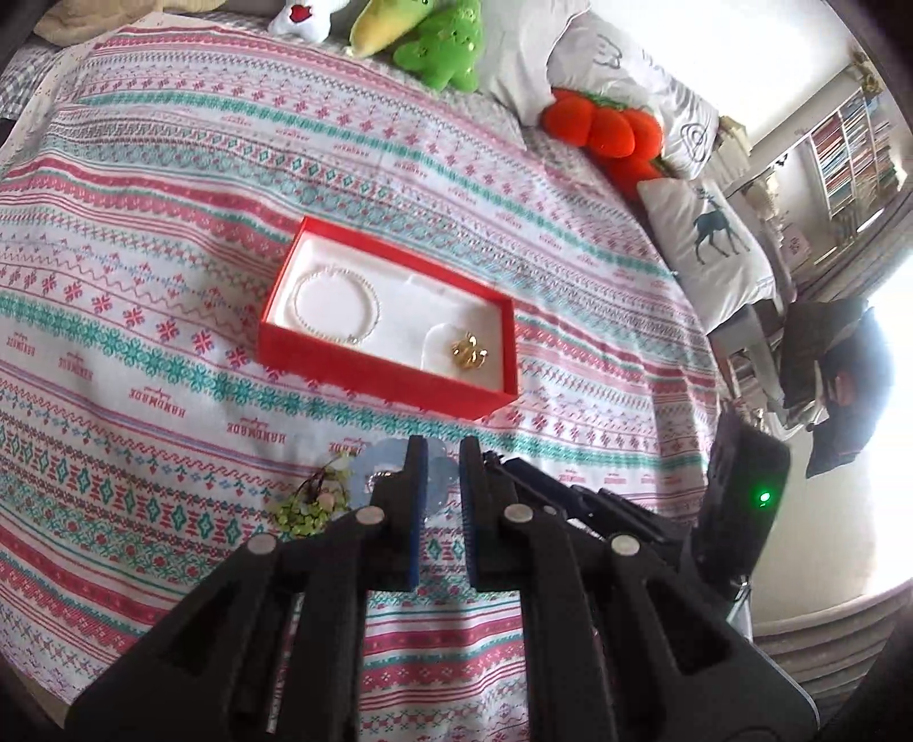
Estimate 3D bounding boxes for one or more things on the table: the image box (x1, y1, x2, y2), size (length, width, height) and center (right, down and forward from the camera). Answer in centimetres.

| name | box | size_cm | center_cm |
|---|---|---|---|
| red box | [257, 217, 519, 420] | [17.5, 7.4, 4.0] | [-4.5, -1.9, 24.2] |

